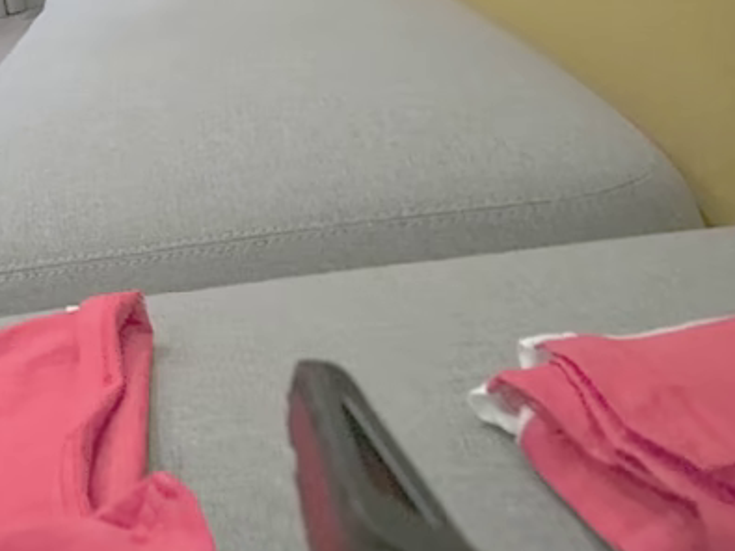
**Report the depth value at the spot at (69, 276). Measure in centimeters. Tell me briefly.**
The range from the camera to the spot at (69, 276) is 54.4 cm.

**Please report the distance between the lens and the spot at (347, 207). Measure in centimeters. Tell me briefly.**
From where the picture was taken, the spot at (347, 207) is about 57.5 cm away.

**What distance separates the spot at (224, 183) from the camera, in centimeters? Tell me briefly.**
The distance from the camera to the spot at (224, 183) is 59.0 cm.

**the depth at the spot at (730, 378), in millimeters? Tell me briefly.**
From where the picture was taken, the spot at (730, 378) is about 264 mm away.

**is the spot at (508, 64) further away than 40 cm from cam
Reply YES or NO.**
YES

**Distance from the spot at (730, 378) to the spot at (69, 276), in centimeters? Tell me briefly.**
Measured point to point, the spot at (69, 276) and the spot at (730, 378) are 38.7 cm apart.

